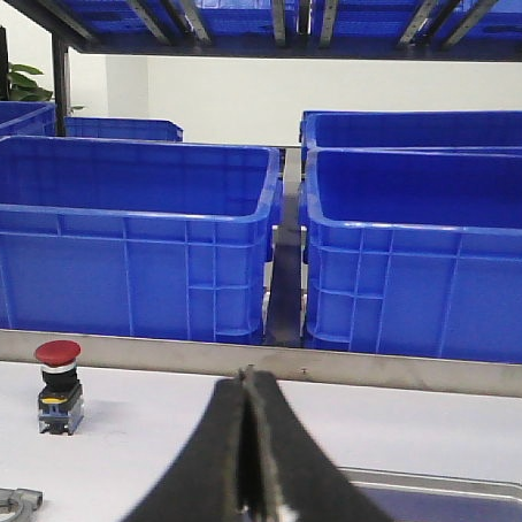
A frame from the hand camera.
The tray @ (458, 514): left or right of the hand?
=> I'm going with right.
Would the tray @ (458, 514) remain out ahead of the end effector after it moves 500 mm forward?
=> No
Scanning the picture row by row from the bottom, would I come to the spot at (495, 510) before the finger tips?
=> Yes.
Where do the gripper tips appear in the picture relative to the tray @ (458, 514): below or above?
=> In the picture, the gripper tips are above the tray @ (458, 514).
